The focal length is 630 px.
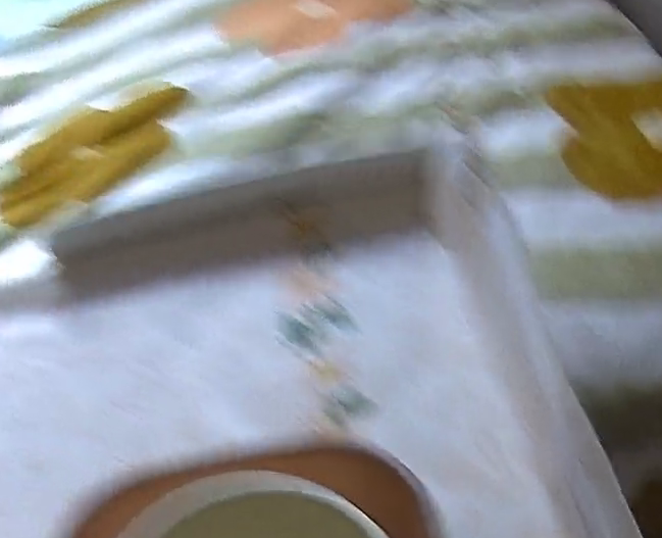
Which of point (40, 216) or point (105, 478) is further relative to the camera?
point (40, 216)

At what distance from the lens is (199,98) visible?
831 mm

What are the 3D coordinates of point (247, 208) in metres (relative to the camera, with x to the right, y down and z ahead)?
(-0.049, -0.037, 0.377)

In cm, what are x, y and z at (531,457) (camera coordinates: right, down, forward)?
(9.2, 7.8, 26.1)

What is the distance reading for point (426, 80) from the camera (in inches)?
31.00

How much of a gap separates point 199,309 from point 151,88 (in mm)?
618

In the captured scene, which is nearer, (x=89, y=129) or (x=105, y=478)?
(x=105, y=478)

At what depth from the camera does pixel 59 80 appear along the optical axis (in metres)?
0.97

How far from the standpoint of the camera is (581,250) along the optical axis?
0.57 m

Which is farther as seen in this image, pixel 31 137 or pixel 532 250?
pixel 31 137

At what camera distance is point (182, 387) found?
0.32 meters

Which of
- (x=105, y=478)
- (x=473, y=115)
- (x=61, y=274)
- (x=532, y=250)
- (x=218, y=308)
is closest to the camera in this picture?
(x=105, y=478)

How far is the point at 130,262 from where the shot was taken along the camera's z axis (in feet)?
1.24

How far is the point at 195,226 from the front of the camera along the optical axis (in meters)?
0.38

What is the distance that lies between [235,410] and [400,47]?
2.212 ft

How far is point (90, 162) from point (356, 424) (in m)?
0.63

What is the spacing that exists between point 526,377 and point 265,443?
0.13 meters

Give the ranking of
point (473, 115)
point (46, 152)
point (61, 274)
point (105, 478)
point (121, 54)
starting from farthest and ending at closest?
point (121, 54) > point (46, 152) > point (473, 115) > point (61, 274) > point (105, 478)

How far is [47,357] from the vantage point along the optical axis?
13.62 inches

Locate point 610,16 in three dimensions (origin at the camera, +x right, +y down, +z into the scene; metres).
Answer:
(0.422, -0.398, 0.823)

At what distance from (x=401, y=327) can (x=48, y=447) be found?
0.654 feet

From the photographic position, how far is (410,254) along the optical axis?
350mm

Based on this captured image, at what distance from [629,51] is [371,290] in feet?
2.18
